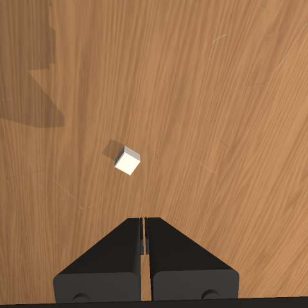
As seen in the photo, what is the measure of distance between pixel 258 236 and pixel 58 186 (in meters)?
0.232

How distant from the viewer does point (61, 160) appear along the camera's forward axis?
19.1 centimetres

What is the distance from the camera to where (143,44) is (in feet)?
0.523

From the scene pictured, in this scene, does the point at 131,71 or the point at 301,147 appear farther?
the point at 301,147

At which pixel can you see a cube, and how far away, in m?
(127, 160), 0.179 m

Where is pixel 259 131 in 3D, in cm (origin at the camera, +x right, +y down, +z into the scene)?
(9.6, -2.0, 19.9)

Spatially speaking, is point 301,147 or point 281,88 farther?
point 301,147

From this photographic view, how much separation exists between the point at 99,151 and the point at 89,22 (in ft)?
0.337

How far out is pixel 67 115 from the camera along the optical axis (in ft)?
0.572

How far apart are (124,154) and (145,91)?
0.055 metres

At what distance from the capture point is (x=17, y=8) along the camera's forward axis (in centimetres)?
14.1

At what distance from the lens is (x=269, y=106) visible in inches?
7.49

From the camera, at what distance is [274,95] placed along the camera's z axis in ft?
0.613

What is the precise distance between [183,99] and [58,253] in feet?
0.719

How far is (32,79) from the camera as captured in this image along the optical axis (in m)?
0.160

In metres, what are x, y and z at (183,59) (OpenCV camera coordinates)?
(0.023, -0.074, 0.167)

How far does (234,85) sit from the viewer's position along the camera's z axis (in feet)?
0.589
